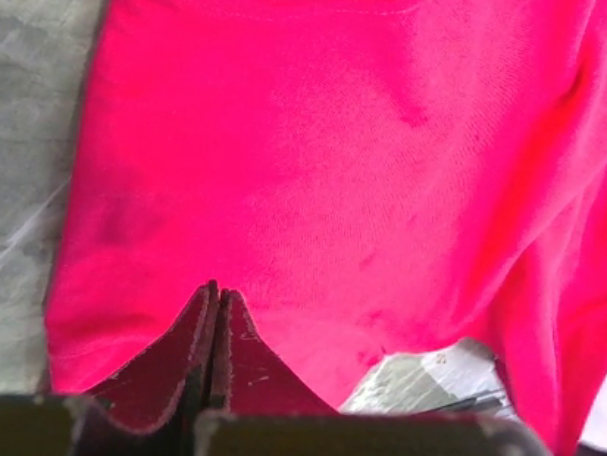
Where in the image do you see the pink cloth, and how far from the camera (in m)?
[365, 125], 0.197 m

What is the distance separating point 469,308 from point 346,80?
0.202 meters

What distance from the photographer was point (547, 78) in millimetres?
239

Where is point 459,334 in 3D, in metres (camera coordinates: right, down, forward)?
(0.096, 0.067, 0.369)

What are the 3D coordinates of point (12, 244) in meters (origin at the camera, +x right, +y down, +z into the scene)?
(-0.076, 0.004, 0.144)

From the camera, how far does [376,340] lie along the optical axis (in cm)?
31.8

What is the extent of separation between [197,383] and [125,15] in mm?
83

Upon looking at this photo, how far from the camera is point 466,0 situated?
0.188 meters

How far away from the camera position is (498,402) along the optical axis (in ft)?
2.176

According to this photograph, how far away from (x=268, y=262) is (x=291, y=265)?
0.045 ft

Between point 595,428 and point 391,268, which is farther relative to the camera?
point 595,428

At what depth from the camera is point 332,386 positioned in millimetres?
329

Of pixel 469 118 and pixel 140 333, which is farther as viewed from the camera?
pixel 469 118

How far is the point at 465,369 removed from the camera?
0.513 meters

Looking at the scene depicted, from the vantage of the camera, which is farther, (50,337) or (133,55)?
(50,337)

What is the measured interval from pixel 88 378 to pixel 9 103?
0.097m

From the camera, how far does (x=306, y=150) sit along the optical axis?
7.36 inches

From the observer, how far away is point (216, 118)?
0.155m
